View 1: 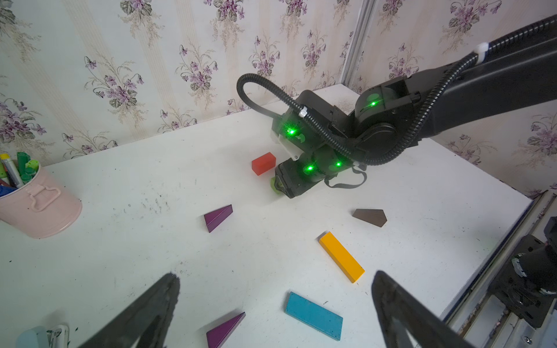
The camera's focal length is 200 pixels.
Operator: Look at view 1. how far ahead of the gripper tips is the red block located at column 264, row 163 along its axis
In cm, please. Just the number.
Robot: 39.3
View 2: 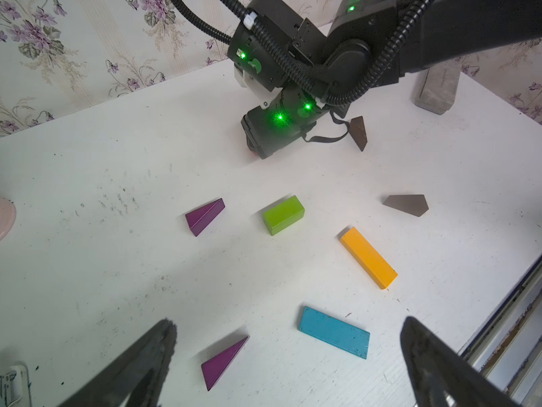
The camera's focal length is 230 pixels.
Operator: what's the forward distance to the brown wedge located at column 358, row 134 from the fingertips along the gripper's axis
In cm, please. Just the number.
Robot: 39.5
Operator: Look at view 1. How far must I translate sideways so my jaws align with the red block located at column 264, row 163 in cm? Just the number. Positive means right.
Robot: -2.8
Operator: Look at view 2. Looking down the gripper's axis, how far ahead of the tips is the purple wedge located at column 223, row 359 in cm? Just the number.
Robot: 9.7
